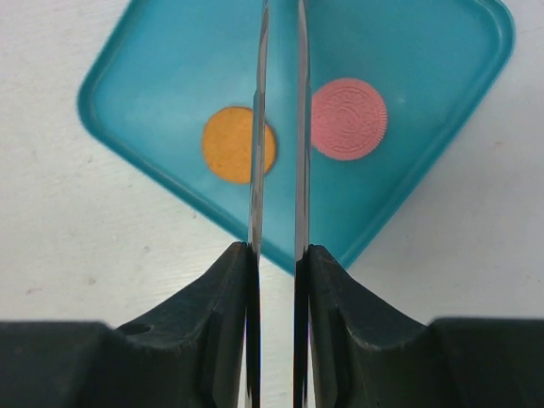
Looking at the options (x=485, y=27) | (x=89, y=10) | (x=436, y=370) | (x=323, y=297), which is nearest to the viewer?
(x=436, y=370)

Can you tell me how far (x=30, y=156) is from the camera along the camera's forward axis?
0.26 m

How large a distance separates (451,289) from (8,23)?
307 millimetres

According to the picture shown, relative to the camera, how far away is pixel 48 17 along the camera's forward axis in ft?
0.79

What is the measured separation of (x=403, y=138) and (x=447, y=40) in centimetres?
5.7

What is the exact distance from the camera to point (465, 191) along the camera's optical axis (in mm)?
232

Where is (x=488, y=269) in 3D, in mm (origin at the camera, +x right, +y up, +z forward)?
(129, -39, 239)

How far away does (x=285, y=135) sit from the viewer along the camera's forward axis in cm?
23.4

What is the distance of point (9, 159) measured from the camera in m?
0.26

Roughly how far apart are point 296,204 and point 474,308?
0.413 feet

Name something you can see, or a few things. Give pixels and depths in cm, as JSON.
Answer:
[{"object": "teal square plate", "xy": [435, 42], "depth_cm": 21.9}, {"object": "orange round cookie", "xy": [228, 145], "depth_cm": 23.1}]

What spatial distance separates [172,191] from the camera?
0.25 meters

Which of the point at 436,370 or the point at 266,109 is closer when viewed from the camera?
the point at 436,370

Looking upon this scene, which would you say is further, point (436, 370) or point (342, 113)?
point (342, 113)

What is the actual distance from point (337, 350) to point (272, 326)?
0.20 m

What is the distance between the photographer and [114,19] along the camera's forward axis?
0.24m

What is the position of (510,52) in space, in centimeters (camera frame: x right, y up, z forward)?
(12.8, 8.1, 21.2)

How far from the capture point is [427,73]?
0.22 m
